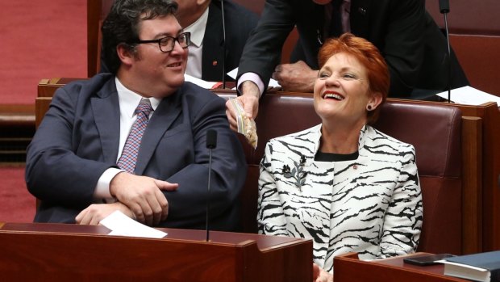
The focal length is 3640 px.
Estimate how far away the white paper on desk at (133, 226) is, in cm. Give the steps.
Edge pixels: (110, 214), (161, 238)
True span: about 14.0 cm
Span in pixels = sqrt((161 - 110)^2 + (238 - 214)^2) = 56 px
Distance from the camera = focal length * true span / span in pixels = 3640 * 14.0 / 56 = 910.0 cm
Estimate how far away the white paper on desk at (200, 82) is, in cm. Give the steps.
Edge pixels: (184, 74), (220, 84)
True span: about 10.1 cm
Span in pixels = sqrt((220 - 184)^2 + (84 - 74)^2) = 37 px
Distance from the camera = focal length * true span / span in pixels = 3640 * 10.1 / 37 = 993.6 cm
